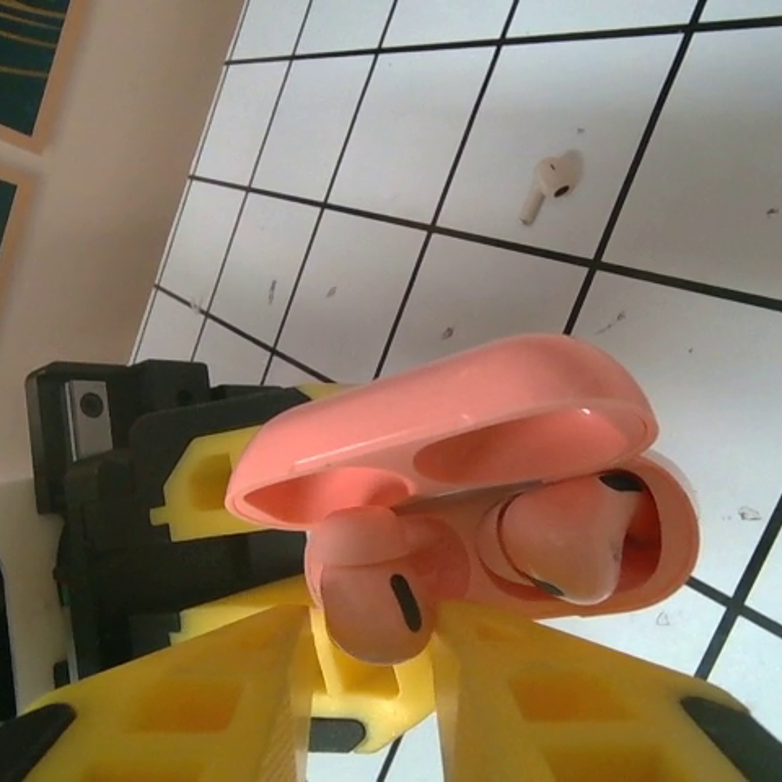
Suppose two copies of the beige earbud located at [557, 171] slid sideways at the same speed in opposite directions. Which way, right or left, is the one that exits the photo first going?
A) right
B) left
-> A) right
With left and right reversed by mistake, which of the tile located at [753, 196] or the beige earbud located at [557, 171] would be picked as 'the one on the right'?
A) the beige earbud
B) the tile
-> A) the beige earbud
